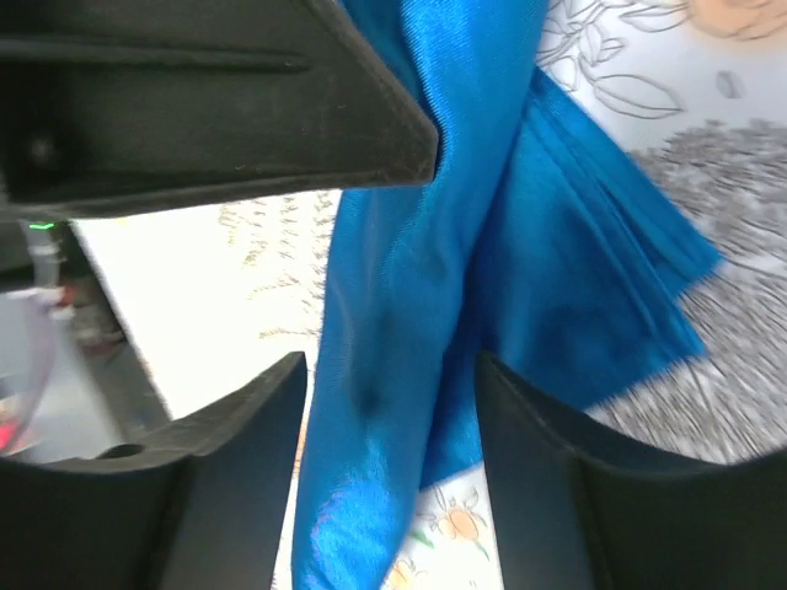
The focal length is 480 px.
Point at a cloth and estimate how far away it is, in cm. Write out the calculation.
Pixel: (542, 255)
Edges: (327, 286), (685, 321)
Apparent size = √((685 − 327)² + (321 − 286)²) = 360 px
Real size ≈ 10.3 cm
Distance from the camera = focal length × real size ÷ apparent size = 480 × 10.3 ÷ 360 = 13.7 cm
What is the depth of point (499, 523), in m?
0.114
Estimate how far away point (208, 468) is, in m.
0.071
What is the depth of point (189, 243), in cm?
25.1
